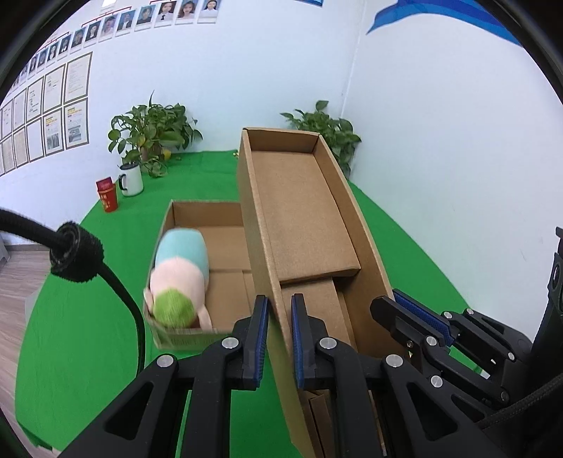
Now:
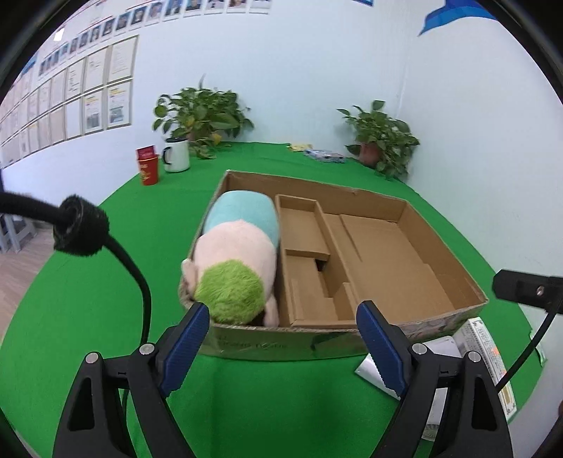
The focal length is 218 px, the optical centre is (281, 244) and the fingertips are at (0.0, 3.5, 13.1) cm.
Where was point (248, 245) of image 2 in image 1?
[181, 275]
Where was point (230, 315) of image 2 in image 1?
[173, 323]
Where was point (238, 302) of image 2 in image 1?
[176, 315]
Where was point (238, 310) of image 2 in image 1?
[177, 320]
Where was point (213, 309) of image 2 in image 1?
[163, 320]
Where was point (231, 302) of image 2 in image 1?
[172, 315]
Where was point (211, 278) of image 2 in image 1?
[160, 301]
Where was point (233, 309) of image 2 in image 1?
[174, 319]
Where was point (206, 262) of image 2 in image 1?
[156, 290]
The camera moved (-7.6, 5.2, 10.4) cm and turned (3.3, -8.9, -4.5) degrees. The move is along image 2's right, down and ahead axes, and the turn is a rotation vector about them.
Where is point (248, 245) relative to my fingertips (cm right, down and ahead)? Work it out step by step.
In image 1: (181, 275)
Lens distortion: too large to triangulate
Estimated depth ≈ 21.7 cm
Right of the camera ≈ -3.4 cm
Down from the camera ≈ 0.2 cm
From the fingertips = (right, down, depth) - fingertips = (-3.4, 0.2, 21.7) - (0.0, 3.5, 13.1) = (-3.4, -3.3, 8.6) cm
Between the fingers? no
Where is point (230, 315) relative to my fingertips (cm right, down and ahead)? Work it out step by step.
In image 1: (173, 323)
Lens distortion: too large to triangulate
Estimated depth ≈ 17.7 cm
Right of the camera ≈ -4.4 cm
Down from the camera ≈ 6.2 cm
From the fingertips = (right, down, depth) - fingertips = (-4.4, 6.2, 17.7) - (0.0, 3.5, 13.1) = (-4.4, 2.7, 4.6) cm
Between the fingers? no
